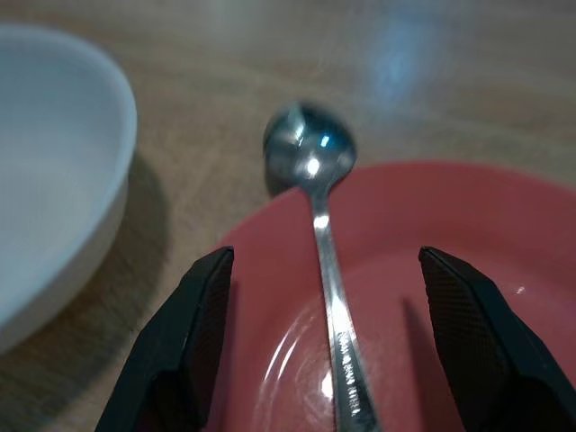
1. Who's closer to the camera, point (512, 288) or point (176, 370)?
Point (176, 370)
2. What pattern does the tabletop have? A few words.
wood grain
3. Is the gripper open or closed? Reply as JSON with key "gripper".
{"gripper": "open"}
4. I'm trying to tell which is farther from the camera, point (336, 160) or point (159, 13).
Point (159, 13)
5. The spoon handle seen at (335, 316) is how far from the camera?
~11.7 centimeters
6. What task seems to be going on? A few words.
picking up or placing a spoon
